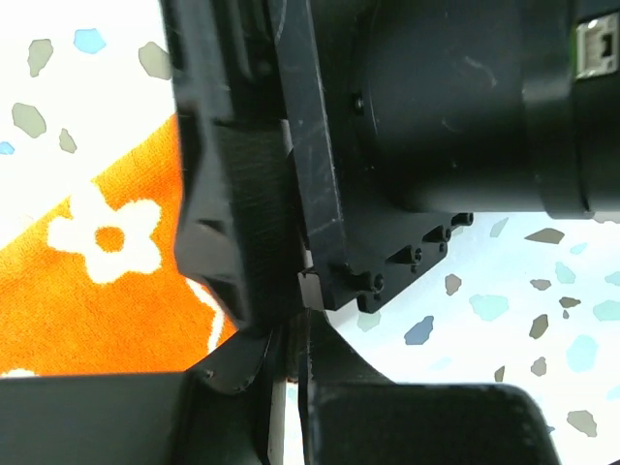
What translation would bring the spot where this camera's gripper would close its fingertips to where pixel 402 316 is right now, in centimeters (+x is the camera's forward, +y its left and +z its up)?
(4.7, -5.3, -1.7)

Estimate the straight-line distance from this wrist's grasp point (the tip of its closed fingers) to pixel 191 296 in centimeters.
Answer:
6.3

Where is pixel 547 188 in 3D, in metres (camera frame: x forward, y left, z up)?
(0.066, -0.041, 0.008)

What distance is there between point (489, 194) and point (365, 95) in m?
0.03

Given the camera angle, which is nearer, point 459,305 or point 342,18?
point 342,18

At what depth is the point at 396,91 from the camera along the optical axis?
2.79 inches

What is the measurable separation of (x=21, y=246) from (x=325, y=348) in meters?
0.16

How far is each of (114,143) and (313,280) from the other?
148 millimetres

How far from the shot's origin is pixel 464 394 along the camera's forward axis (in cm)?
3.2

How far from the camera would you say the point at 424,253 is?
0.11 meters

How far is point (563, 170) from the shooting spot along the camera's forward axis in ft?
0.20

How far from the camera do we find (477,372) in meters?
0.20

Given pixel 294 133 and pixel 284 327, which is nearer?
pixel 294 133

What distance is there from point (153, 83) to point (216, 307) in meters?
0.11

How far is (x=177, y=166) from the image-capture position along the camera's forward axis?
0.16 meters

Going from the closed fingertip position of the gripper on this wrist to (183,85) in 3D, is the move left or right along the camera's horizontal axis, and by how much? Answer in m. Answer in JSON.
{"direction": "left", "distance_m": 0.023}

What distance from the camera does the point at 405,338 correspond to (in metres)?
0.20

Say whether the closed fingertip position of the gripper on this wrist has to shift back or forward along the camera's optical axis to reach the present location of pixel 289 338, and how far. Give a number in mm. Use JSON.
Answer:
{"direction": "back", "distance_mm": 50}

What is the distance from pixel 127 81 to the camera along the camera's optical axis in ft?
0.59

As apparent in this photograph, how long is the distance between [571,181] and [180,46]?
82mm

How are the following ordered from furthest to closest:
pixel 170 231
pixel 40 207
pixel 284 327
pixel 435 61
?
pixel 40 207 → pixel 170 231 → pixel 284 327 → pixel 435 61

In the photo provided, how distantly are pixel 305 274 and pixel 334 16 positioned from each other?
0.06 metres

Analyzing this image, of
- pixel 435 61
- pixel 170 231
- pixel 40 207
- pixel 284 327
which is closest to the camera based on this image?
pixel 435 61

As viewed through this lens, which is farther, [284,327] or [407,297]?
[407,297]

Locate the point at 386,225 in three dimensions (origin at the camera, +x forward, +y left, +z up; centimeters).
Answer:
(9.0, -1.7, 0.2)

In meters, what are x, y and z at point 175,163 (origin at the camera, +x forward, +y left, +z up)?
(0.161, 0.060, 0.031)

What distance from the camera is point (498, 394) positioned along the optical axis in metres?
0.03
